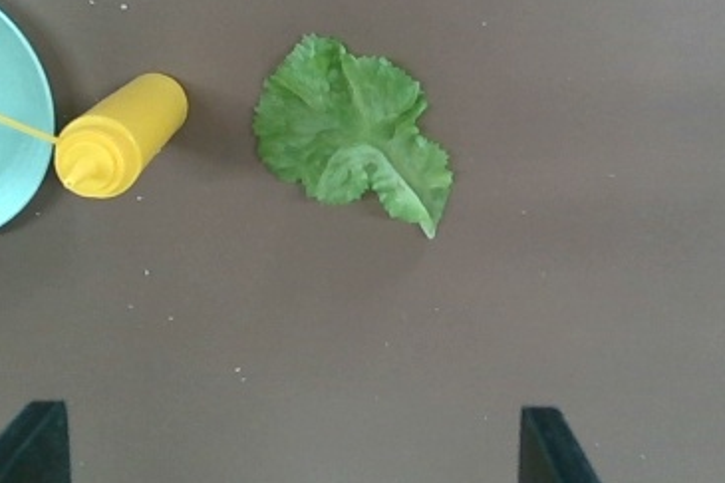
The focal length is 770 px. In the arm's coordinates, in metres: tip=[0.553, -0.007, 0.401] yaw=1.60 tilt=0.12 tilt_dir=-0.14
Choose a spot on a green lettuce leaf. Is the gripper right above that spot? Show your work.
Green lettuce leaf: at (336, 112)
Spot straight below the gripper: (342, 99)
Error right in the picture ≈ -0.004 m
Error up in the picture ≈ -0.009 m
Picture right, in the arm's axes = (cos(yaw), sin(yaw)) = (cos(1.60), sin(1.60)) = (-0.029, 1.000)
Picture up, in the arm's axes = (-sin(yaw), cos(yaw)) = (-1.000, -0.029)
Move = error right × picture right + error up × picture up = -0.004 × (-0.029, 1.000) + (-0.009) × (-1.000, -0.029) = (0.009, -0.004) m
Target = tip + move = (0.553, -0.007) + (0.009, -0.004) = (0.562, -0.011) m
Distance to move = √(0.009² + (-0.004)²) = 0.010 m
Lined up (within 0.02 m)? 0.010 < 0.02, so yes
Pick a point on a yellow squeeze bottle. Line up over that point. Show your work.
Yellow squeeze bottle: at (106, 146)
Spot straight below the gripper: (342, 99)
Error right in the picture ≈ -0.124 m
Error up in the picture ≈ 0.002 m
Picture right, in the arm's axes = (cos(yaw), sin(yaw)) = (cos(1.60), sin(1.60)) = (-0.029, 1.000)
Picture up, in the arm's axes = (-sin(yaw), cos(yaw)) = (-1.000, -0.029)
Move = error right × picture right + error up × picture up = -0.124 × (-0.029, 1.000) + 0.002 × (-1.000, -0.029) = (0.002, -0.124) m
Target = tip + move = (0.553, -0.007) + (0.002, -0.124) = (0.555, -0.131) m
Distance to move = √(0.002² + (-0.124)²) = 0.124 m
Already lined up (within 0.02 m)? 0.124 ≥ 0.02, so no
